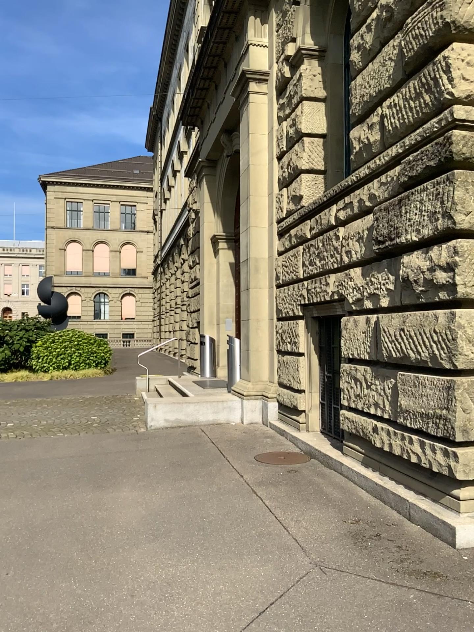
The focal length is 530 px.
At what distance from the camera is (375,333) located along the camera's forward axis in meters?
4.91

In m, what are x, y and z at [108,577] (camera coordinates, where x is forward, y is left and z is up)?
(3.20, 0.77, -1.63)

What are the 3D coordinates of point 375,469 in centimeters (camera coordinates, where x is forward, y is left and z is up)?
(487, -128, -148)

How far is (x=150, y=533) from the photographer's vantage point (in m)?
3.81

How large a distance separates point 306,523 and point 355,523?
14.6 inches

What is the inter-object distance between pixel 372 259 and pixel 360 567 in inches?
107

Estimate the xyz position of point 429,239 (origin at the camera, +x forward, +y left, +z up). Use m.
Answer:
(4.16, -1.53, 0.55)

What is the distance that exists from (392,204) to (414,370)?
1.48 metres

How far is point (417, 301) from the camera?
430cm

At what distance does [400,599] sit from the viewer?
2975 millimetres

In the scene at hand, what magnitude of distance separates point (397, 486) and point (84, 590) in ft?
8.64

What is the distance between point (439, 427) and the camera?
3.97 m

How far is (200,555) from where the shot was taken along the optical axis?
3.51 m

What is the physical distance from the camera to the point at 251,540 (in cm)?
373

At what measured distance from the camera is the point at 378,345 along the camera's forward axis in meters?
4.87

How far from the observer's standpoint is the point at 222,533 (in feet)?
12.6
